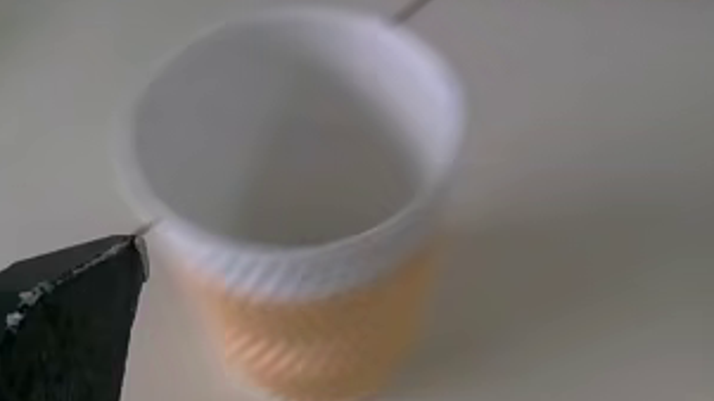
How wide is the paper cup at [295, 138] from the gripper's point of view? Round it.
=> Roughly 0.07m.
